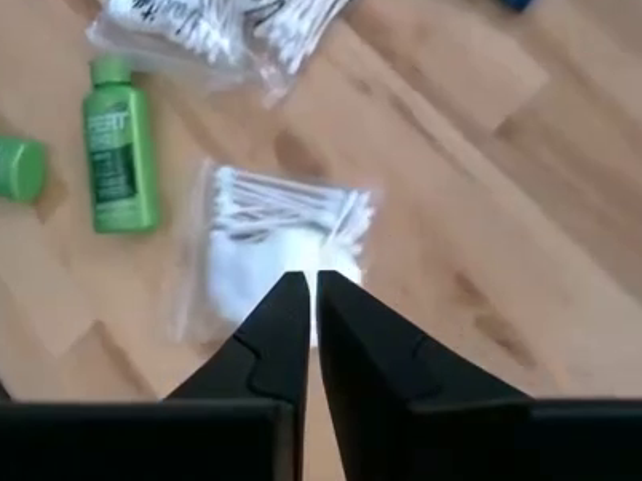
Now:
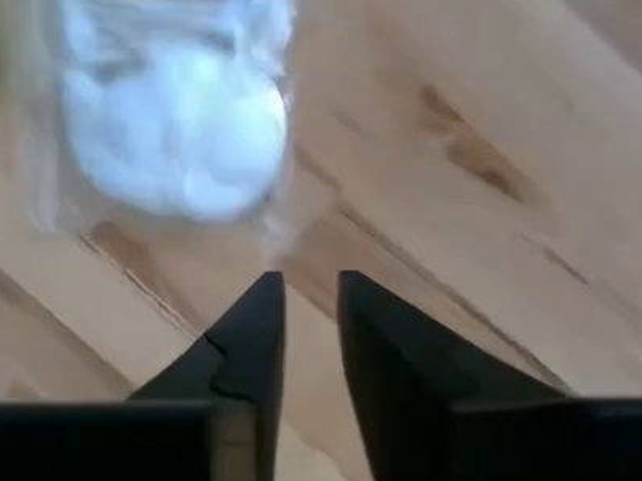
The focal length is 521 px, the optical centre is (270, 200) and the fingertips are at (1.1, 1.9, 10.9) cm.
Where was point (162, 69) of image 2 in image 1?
[278, 239]
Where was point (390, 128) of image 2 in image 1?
[433, 299]
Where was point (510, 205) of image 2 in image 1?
[518, 367]
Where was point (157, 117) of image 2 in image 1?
[270, 271]
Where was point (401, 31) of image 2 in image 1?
[443, 234]
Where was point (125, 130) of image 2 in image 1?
[246, 276]
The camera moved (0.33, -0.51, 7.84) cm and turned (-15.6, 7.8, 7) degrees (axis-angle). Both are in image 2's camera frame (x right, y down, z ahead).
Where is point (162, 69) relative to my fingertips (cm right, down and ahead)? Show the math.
Match in image 1: (278, 239)
Lens distortion: small
Without the rotation = (278, 239) rotated by (15.6, -7.8, -7) degrees = (202, 99)
Parallax in x = 202 - 162 = 40 px
Pixels from centre = 202 - 270 = -68 px
Depth = (focal length · move right - pixels from centre · move ahead) / parallax = (521 · 0.33 - (-68) · 7.84) / 40 = (171.93 - (-533.12)) / 40 = 705.05 / 40 = 17.6 cm
Right of the camera = (x - centre x) · depth / focal length = (162 - 270) · 17.6 / 521 = -3.6 cm
Down from the camera = (y - centre y) · depth / focal length = (69 - 200) · 17.6 / 521 = -4.4 cm
Offset = (right, down, depth) - fingertips = (-3.6, -4.4, 17.6) - (1.1, 1.9, 10.9) = (-4.7, -6.3, 6.7) cm
If I closed now, would that point be between the fingertips? no
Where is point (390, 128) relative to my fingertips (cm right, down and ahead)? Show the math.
Match in image 1: (433, 299)
Lens distortion: small
Without the rotation = (433, 299) rotated by (15.6, -7.8, -7) degrees = (358, 140)
Parallax in x = 358 - 390 = -32 px
Pixels from centre = 358 - 270 = 88 px
Depth = (focal length · move right - pixels from centre · move ahead) / parallax = (521 · 0.33 - 88 · 7.84) / (-32) = (171.93 - 689.92) / (-32) = -517.99 / (-32) = 16.2 cm
Right of the camera = (x - centre x) · depth / focal length = (390 - 270) · 16.2 / 521 = 3.7 cm
Down from the camera = (y - centre y) · depth / focal length = (128 - 200) · 16.2 / 521 = -2.2 cm
Offset = (right, down, depth) - fingertips = (3.7, -2.2, 16.2) - (1.1, 1.9, 10.9) = (2.6, -4.1, 5.3) cm
If I closed now, would that point be between the fingertips? no
